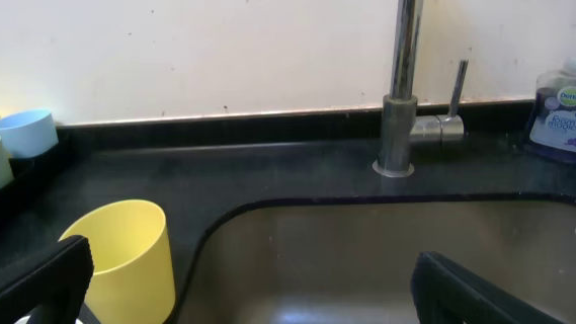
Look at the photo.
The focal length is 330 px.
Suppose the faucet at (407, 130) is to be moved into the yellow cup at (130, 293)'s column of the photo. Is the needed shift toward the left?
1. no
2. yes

2

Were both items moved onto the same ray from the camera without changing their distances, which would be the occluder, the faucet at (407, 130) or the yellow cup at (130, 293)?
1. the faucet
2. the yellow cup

2

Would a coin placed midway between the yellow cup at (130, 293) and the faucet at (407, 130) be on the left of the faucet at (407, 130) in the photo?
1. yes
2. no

1

